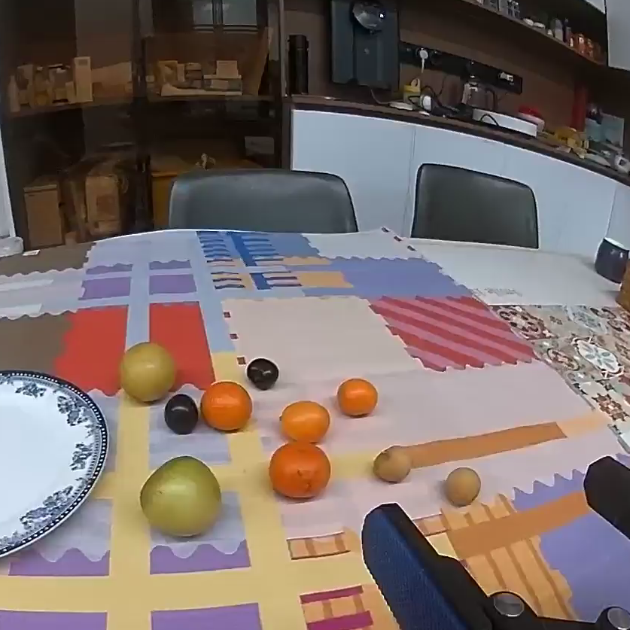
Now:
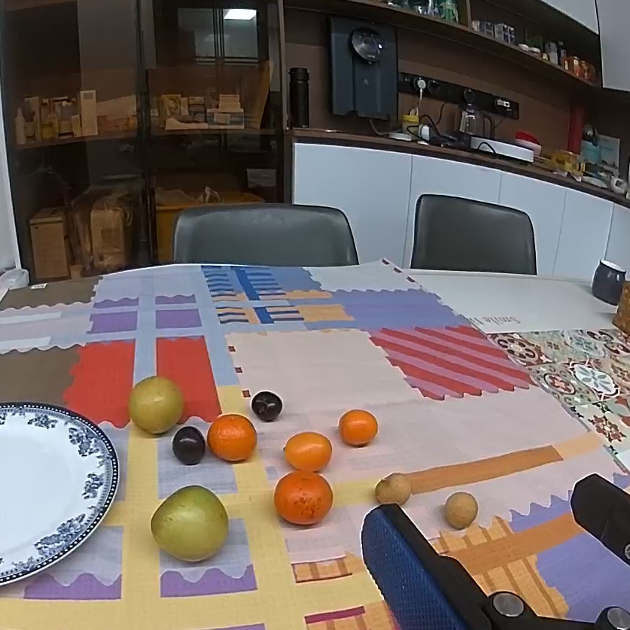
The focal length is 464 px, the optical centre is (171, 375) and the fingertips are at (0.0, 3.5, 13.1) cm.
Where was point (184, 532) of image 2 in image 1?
[175, 506]
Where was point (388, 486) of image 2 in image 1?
[388, 459]
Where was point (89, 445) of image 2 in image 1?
[77, 414]
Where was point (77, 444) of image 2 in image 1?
[66, 413]
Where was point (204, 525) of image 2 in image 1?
[196, 498]
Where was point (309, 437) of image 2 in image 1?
[306, 406]
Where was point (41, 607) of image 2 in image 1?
[27, 584]
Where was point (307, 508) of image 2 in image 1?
[304, 481]
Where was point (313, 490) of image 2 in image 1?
[310, 462]
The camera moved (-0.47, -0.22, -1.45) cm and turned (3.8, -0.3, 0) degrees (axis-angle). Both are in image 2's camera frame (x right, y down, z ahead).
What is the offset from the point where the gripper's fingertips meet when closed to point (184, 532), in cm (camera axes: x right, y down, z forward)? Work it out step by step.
Same point in image 1: (175, 506)
Lens distortion: small
With the camera's turn undone = (175, 506) rotated by (-3.8, 0.3, 0) degrees = (178, 540)
Disparity in y = 540 - 532 = 8 px, too small to triangulate
Depth: about 26.8 cm
Right of the camera: about 0.8 cm
Down from the camera: about 9.4 cm
Offset = (right, down, depth) - fingertips = (0.8, 9.4, 26.8) - (0.0, 3.5, 13.1) = (0.8, 5.9, 13.7) cm
Between the fingers? no
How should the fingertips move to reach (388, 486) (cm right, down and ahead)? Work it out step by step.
Same point in image 1: (388, 459)
Lens distortion: too large to triangulate
Depth: about 30.6 cm
Right of the camera: about 15.9 cm
Down from the camera: about 8.1 cm
Offset = (right, down, depth) - fingertips = (15.9, 8.1, 30.6) - (0.0, 3.5, 13.1) = (15.9, 4.6, 17.5) cm
Between the fingers? no
